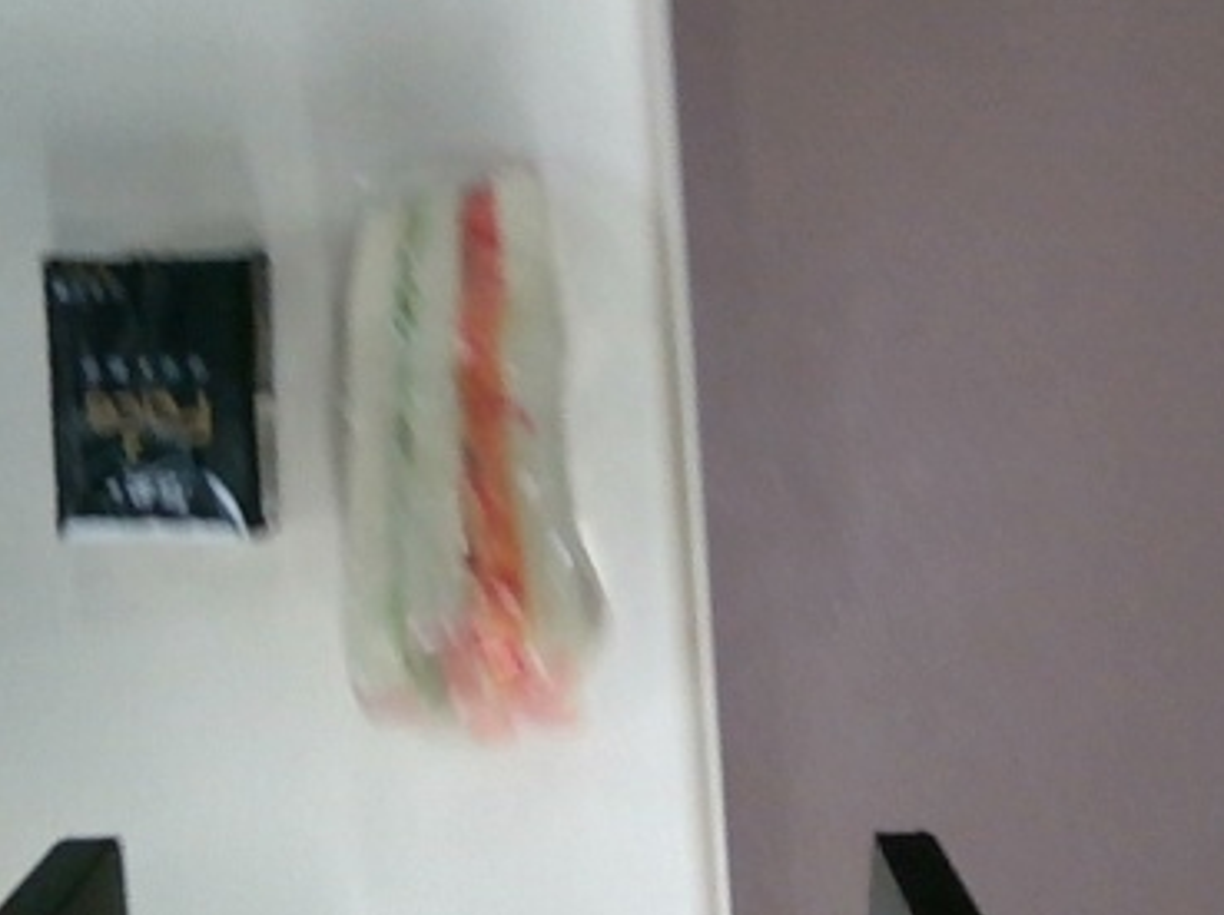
Determine the physical width of the small black packet at (160, 366). Report lengths in centimeters. 5.4
Quick one: depth of the small black packet at (160, 366), in centimeters? 32.1
